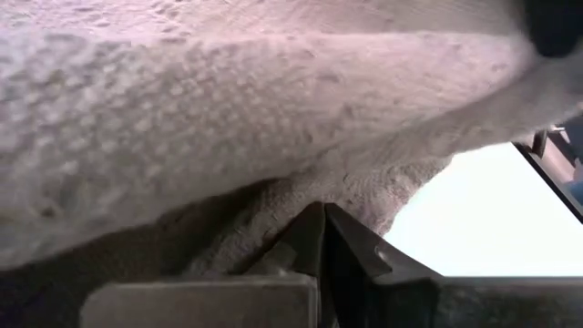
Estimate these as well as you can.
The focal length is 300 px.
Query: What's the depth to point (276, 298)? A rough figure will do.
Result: 0.04 meters
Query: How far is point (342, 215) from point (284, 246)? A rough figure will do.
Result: 0.03 meters
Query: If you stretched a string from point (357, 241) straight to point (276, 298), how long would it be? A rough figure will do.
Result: 0.04 meters
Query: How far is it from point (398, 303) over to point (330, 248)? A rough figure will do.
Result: 0.04 meters
